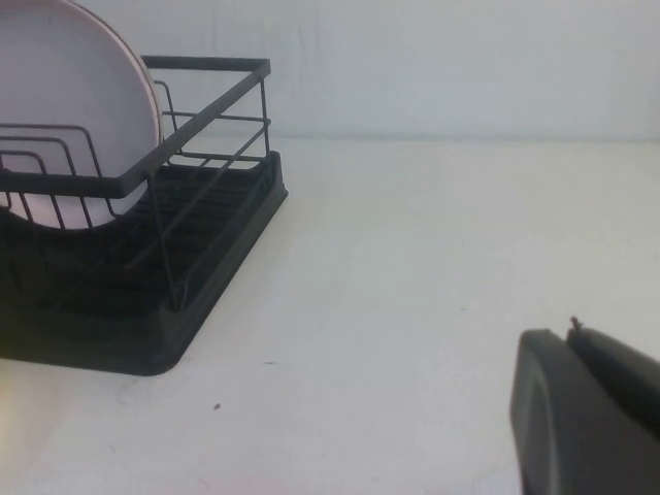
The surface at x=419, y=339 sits 401 millimeters from the camera.
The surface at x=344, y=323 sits 419 millimeters from the camera.
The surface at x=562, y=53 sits 688 millimeters from the camera.
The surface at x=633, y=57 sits 680 millimeters from the camera.
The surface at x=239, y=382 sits 368 millimeters from the camera.
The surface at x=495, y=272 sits 473 millimeters from the camera.
